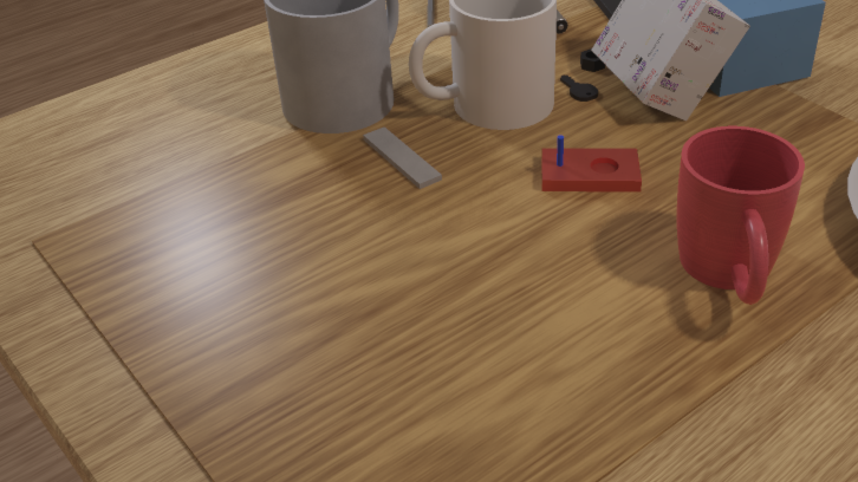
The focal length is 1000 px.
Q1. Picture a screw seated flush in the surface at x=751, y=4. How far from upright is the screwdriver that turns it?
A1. 0 deg

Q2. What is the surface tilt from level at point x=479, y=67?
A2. 90 deg

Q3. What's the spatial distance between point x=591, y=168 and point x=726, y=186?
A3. 10.5 centimeters

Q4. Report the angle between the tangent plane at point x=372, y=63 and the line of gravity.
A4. 0 deg

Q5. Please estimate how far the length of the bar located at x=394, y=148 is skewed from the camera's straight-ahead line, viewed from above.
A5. 30 deg

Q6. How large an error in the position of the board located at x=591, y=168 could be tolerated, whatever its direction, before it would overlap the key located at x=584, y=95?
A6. 7.9 centimeters

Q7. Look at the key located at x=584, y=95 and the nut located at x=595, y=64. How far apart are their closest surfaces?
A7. 1.9 centimeters

